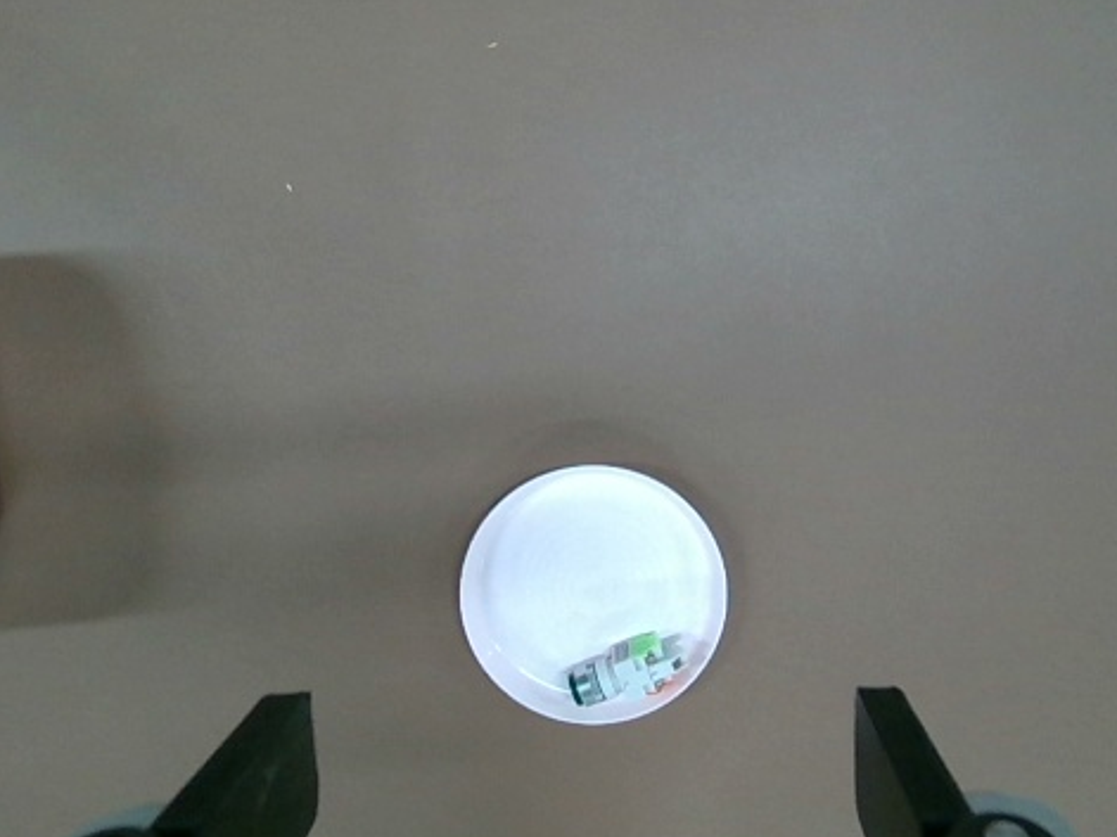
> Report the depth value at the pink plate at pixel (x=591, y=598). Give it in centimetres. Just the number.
64.6
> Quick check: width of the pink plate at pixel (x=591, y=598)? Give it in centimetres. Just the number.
18.5
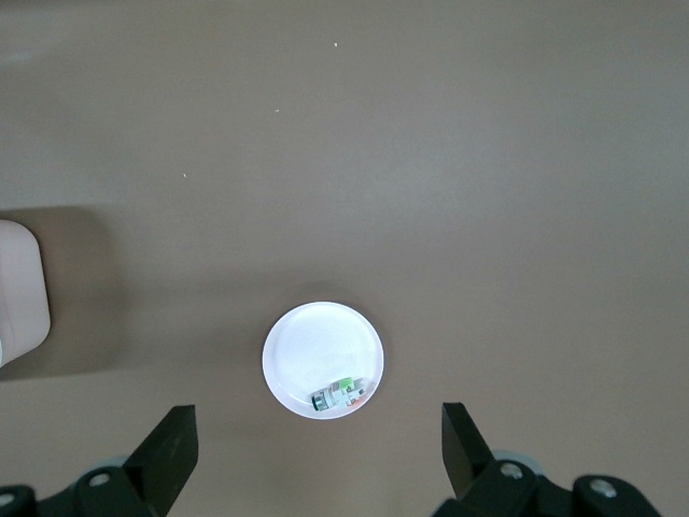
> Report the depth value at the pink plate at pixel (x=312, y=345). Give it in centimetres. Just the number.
64.3
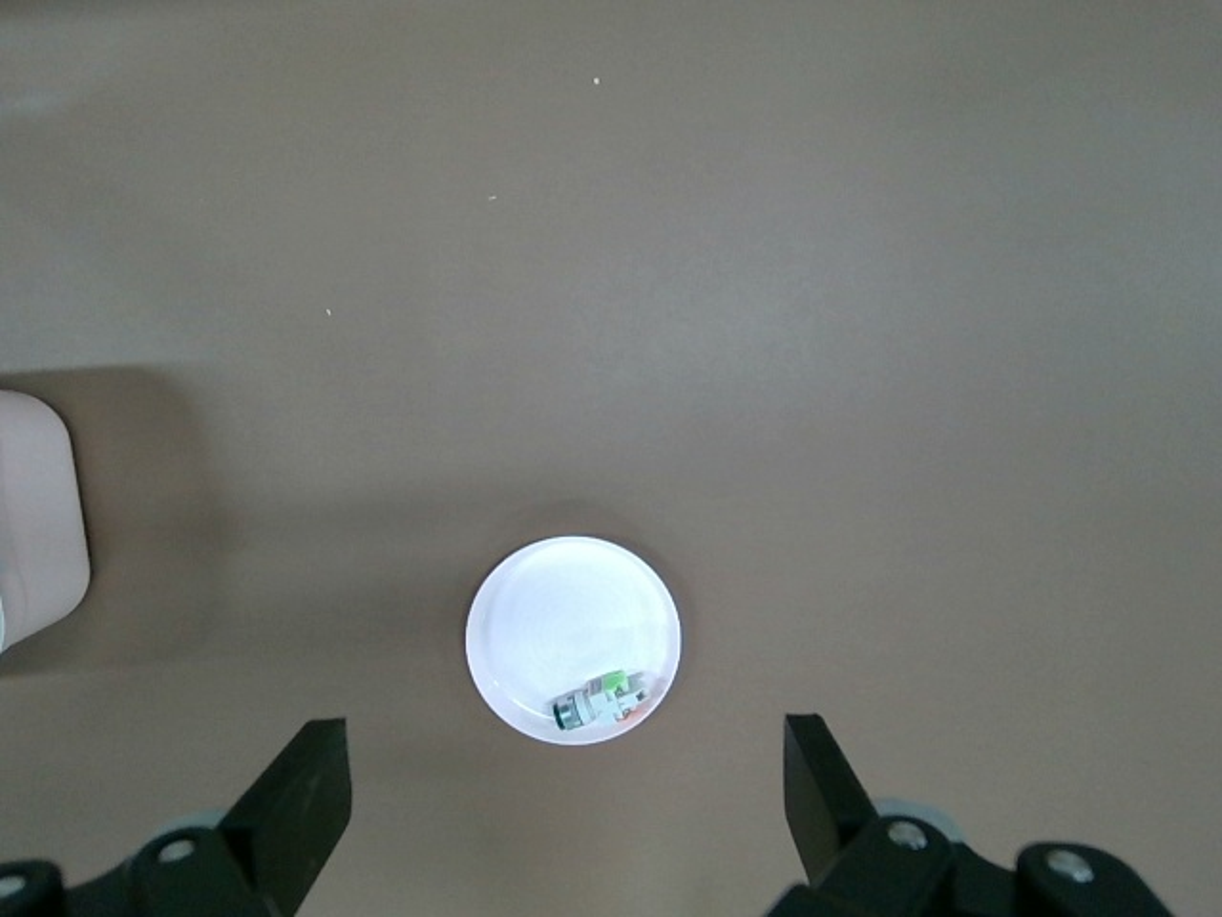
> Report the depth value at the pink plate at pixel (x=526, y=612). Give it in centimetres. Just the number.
64.4
